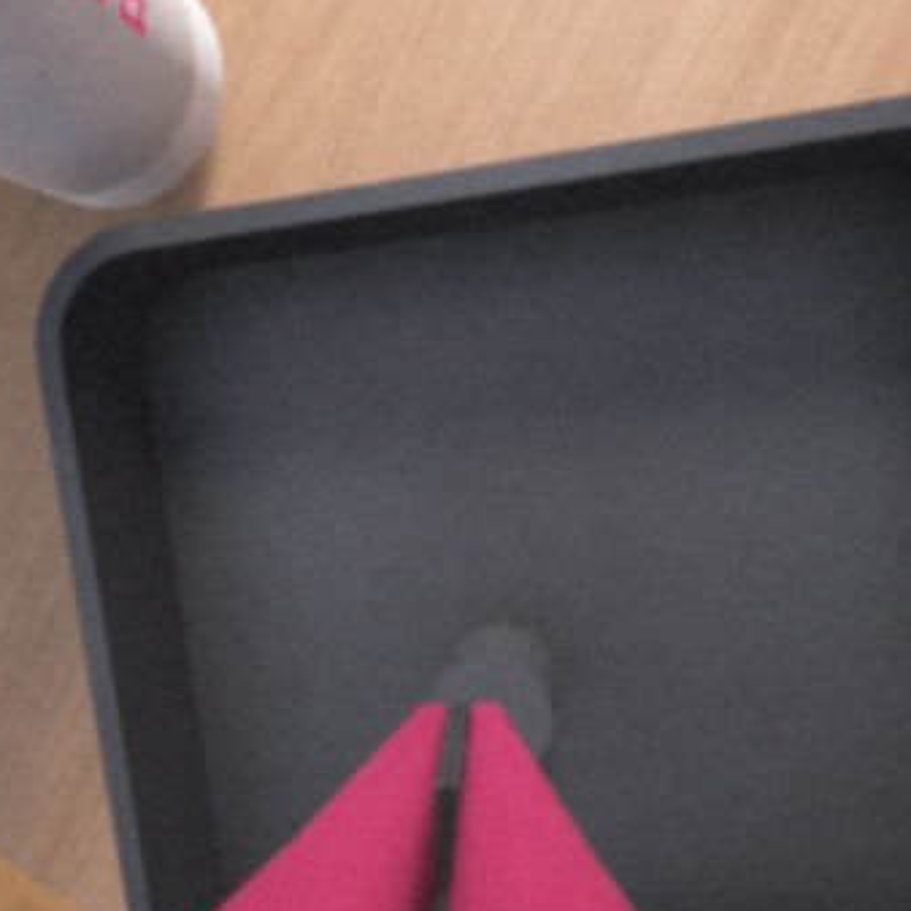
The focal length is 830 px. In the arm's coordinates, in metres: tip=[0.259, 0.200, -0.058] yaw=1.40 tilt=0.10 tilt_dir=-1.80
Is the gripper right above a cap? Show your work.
Cap: pixel (506, 679)
Spot straight below the gripper: (482, 686)
Gap right in the picture ≈ 0.006 m
Gap up in the picture ≈ 0.001 m
Picture right, in the arm's axes = (cos(yaw), sin(yaw)) = (cos(1.40), sin(1.40)) = (0.170, 0.985)
Picture up, in the arm's axes = (-sin(yaw), cos(yaw)) = (-0.985, 0.170)
Move = gap right × picture right + gap up × picture up = 0.006 × (0.170, 0.985) + 0.001 × (-0.985, 0.170) = (0.000, 0.006) m
Target = tip + move = (0.259, 0.200) + (0.000, 0.006) = (0.259, 0.206) m
Length of the move = √(0.000² + 0.006²) = 0.006 m
Lined up (within 0.02 m)? 0.006 < 0.02, so yes
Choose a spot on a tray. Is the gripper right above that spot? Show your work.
Tray: pixel (625, 485)
Spot straight below the gripper: (482, 686)
Gap right in the picture ≈ 0.034 m
Gap up in the picture ≈ 0.042 m
Picture right, in the arm's axes = (cos(yaw), sin(yaw)) = (cos(1.40), sin(1.40)) = (0.170, 0.985)
Picture up, in the arm's axes = (-sin(yaw), cos(yaw)) = (-0.985, 0.170)
Move = gap right × picture right + gap up × picture up = 0.034 × (0.170, 0.985) + 0.042 × (-0.985, 0.170) = (-0.036, 0.041) m
Target = tip + move = (0.259, 0.200) + (-0.036, 0.041) = (0.223, 0.241) m
Length of the move = √((-0.036)² + 0.041²) = 0.055 m
Lined up (within 0.02 m)? 0.055 ≥ 0.02, so no
